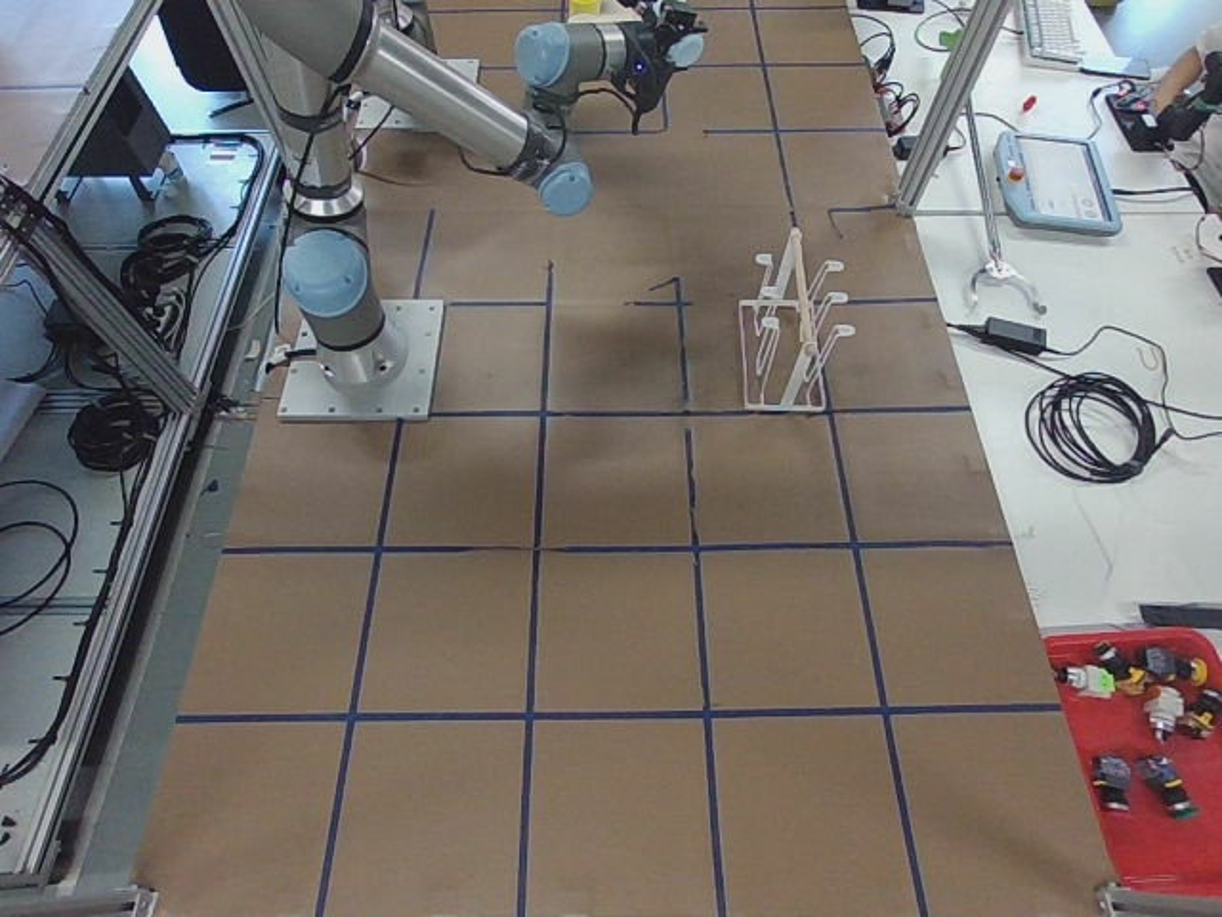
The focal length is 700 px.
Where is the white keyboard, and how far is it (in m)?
(1054, 39), 1.765 m
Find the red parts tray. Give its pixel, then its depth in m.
(1135, 700), 1.009 m
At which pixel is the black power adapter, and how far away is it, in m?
(1020, 335), 1.327 m
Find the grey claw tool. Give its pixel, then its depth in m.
(995, 262), 1.418 m
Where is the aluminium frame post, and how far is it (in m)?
(976, 37), 1.104 m
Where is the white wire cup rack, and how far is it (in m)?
(785, 341), 1.244 m
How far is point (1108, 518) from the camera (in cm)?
115.0
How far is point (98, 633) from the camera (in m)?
1.664
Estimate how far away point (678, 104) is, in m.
1.583
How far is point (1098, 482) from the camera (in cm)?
118.8
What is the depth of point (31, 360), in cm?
204.9
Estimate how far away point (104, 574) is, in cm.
173.8
